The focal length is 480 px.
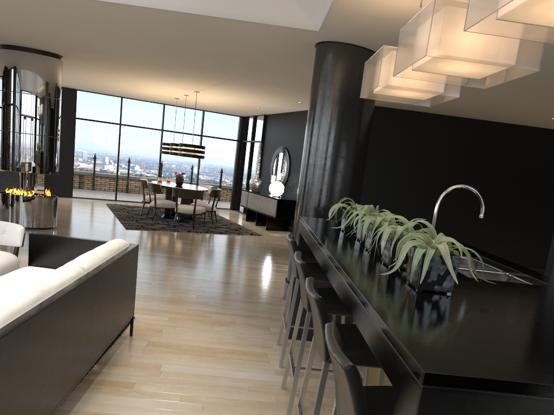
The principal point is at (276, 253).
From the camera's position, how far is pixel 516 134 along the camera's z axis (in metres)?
8.80

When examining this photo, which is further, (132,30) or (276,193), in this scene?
(276,193)

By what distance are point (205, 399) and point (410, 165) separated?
7032 millimetres

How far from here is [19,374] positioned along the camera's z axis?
188 centimetres

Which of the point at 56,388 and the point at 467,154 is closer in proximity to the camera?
the point at 56,388

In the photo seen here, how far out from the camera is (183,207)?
9594mm

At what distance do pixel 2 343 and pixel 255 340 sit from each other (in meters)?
2.48

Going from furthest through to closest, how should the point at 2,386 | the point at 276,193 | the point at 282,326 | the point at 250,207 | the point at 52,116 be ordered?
the point at 250,207 → the point at 276,193 → the point at 52,116 → the point at 282,326 → the point at 2,386

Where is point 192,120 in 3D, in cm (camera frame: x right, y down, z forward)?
(-235, -372, 1334)

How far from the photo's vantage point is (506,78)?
8.25ft

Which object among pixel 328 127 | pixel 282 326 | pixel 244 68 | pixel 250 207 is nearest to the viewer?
pixel 282 326

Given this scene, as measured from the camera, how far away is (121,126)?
1264cm

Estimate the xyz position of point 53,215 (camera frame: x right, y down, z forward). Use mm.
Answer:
(-3652, -621, 7815)

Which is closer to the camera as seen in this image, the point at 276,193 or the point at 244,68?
the point at 244,68

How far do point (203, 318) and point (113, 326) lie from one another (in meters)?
1.30

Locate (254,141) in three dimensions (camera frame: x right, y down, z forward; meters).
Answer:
(-0.63, -3.05, 13.05)

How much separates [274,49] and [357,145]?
4.83 ft

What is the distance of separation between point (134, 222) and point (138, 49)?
398 cm

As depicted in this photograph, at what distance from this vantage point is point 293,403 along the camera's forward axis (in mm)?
3042

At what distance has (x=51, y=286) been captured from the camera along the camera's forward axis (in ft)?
7.42

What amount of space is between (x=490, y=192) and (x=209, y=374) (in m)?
7.51

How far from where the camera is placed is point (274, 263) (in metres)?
7.30

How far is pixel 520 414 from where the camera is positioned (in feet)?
3.49
